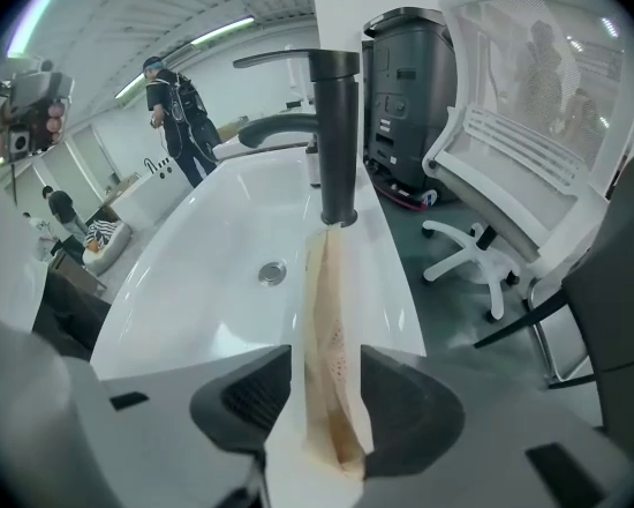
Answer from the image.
Question: Need depth of the black faucet at pixel x=337, y=131 from the camera. (in inches)
Answer: 5.4

Question: Please compare the white sink counter at pixel x=391, y=281 and the spot at pixel x=249, y=201 and say which is nearer to the camera.
Answer: white sink counter at pixel x=391, y=281

Question: What distance is the spot at pixel x=276, y=203 from the camera at? (in inches)
Answer: 18.2

Question: is the spot at pixel x=348, y=308 closer than 4 inches to the camera
True or false?
Answer: False

Question: Give me the depth of the spot at pixel x=202, y=328. (in inches)
Answer: 10.3

Question: For my depth test, please say which of the spot at pixel x=444, y=131 and the spot at pixel x=461, y=230 is the farther object.
Answer: spot at pixel x=461, y=230

Question: Between the white sink counter at pixel x=391, y=281 and the spot at pixel x=276, y=203, what's the distance? (in inches)
Answer: 15.5

